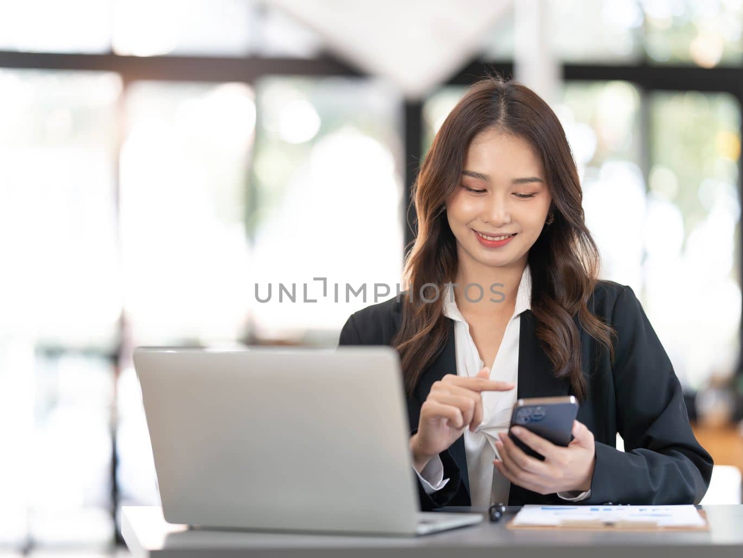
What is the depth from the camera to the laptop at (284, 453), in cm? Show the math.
Opposite edges: (163, 515), (480, 517)
Real span parallel to the image plane ≈ 35.3 cm
Apparent span = sqrt((480 - 163)^2 + (517 - 515)^2) = 317 px
Focal length ≈ 2210 px
Distance = focal length * real span / apparent span = 2210 * 35.3 / 317 = 246.1 cm
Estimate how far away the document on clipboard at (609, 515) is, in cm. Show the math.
Opposite edges: (512, 518), (705, 517)
Real span parallel to the image plane ≈ 22.1 cm
Apparent span = sqrt((705 - 512)^2 + (518 - 517)^2) = 193 px
Distance = focal length * real span / apparent span = 2210 * 22.1 / 193 = 253.1 cm
